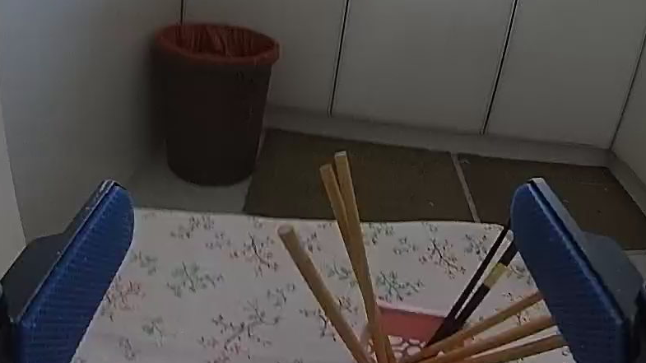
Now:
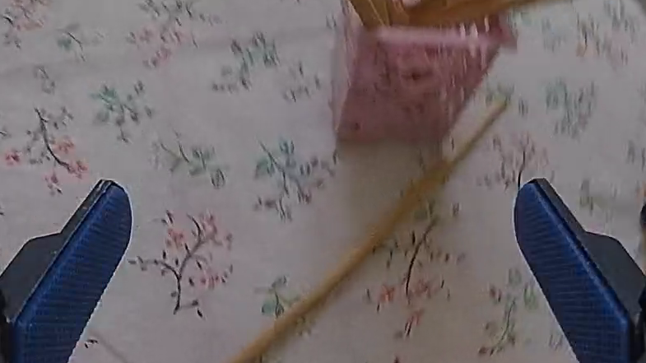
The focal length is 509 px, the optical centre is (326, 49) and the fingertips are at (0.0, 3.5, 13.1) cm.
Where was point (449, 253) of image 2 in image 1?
out of view
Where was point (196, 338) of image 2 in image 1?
out of view
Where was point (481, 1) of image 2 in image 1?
[458, 361]
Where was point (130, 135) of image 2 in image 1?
out of view
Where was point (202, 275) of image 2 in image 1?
out of view
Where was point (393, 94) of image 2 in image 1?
out of view
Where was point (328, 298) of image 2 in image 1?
out of view
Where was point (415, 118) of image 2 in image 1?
out of view
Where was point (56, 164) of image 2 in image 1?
out of view
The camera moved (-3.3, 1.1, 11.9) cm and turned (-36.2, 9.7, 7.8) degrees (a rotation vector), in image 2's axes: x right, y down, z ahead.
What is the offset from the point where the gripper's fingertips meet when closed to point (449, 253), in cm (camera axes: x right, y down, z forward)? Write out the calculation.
Same point in image 1: out of view, so can't triangulate
Estimated depth ≈ 26.0 cm
Right of the camera ≈ 6.8 cm
Down from the camera ≈ 11.3 cm
From the fingertips = (right, down, depth) - fingertips = (6.8, 11.3, 26.0) - (0.0, 3.5, 13.1) = (6.8, 7.8, 12.9) cm
Between the fingers? no
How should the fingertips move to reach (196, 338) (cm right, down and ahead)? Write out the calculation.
Same point in image 1: out of view, so can't triangulate
Estimated depth ≈ 21.5 cm
Right of the camera ≈ -6.4 cm
Down from the camera ≈ 14.2 cm
From the fingertips = (right, down, depth) - fingertips = (-6.4, 14.2, 21.5) - (0.0, 3.5, 13.1) = (-6.4, 10.7, 8.4) cm
Between the fingers? no
